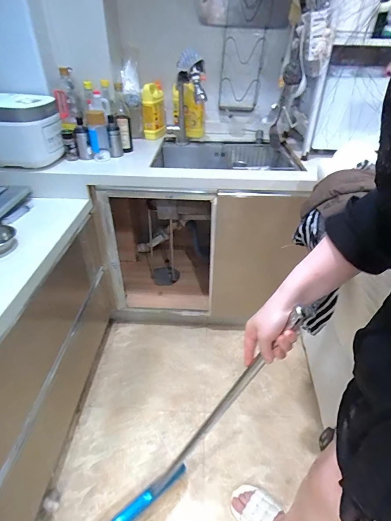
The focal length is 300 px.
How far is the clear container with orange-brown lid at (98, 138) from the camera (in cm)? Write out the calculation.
Endpoints: (94, 109), (102, 160)
Real span ≈ 19.3 cm
Span in the image = √((102 − 94)² + (160 − 109)²) = 52 px
Depth = focal length × real span / span in the image = 300 × 19.3 / 52 = 111.3 cm
